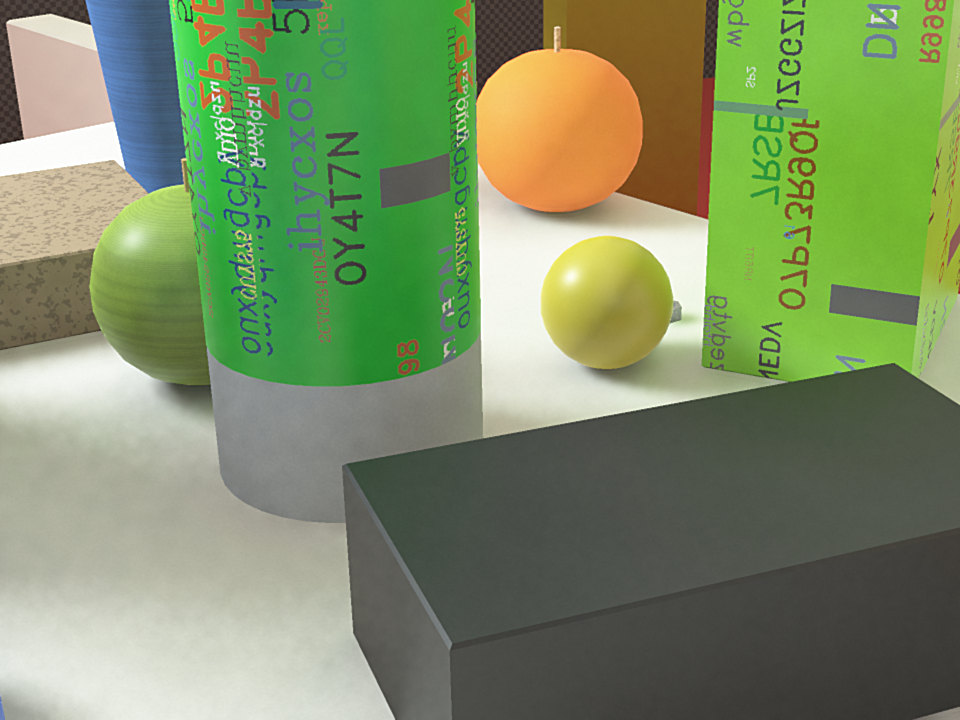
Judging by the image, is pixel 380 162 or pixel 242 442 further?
pixel 242 442

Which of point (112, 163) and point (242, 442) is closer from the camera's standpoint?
point (242, 442)

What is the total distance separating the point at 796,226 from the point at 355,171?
6.10 inches

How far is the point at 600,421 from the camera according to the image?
1.076ft

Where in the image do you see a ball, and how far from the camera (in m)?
(606, 302), 0.438 m

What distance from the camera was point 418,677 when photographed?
27.5 centimetres

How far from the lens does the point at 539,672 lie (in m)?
0.26

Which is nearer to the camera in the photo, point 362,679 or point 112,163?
point 362,679

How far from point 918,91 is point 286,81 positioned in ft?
0.60

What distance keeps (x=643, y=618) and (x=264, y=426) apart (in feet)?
0.47

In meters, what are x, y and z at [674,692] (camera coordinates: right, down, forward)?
(0.037, 0.063, 0.272)

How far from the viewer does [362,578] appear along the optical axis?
0.31 meters

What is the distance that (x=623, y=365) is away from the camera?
45.5 cm

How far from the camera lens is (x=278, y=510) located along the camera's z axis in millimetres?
381

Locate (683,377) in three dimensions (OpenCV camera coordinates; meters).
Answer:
(0.065, 0.006, 0.457)

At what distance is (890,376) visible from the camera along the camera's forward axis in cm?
34.7

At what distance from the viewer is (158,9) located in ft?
1.88
